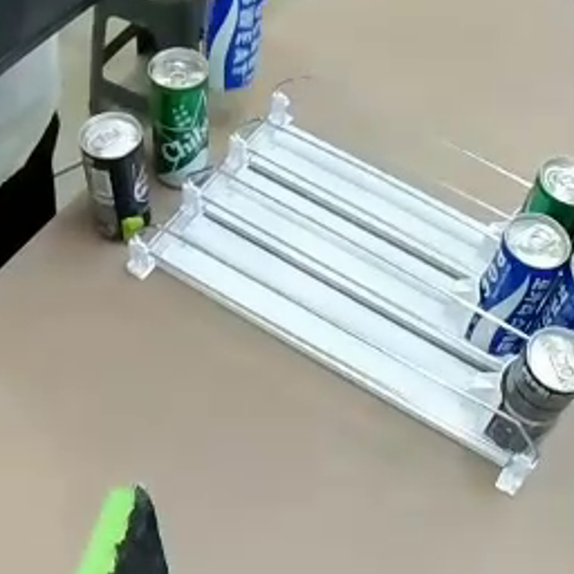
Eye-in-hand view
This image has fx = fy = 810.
Input: If this photo were cropped to just its left half, would most of the dark can at pixel (552, 368) survive the crop?
Output: no
Input: If the photo were a map with north at the top, would the blue can at pixel (523, 274) be north of the dark can at pixel (552, 368)?
Output: yes
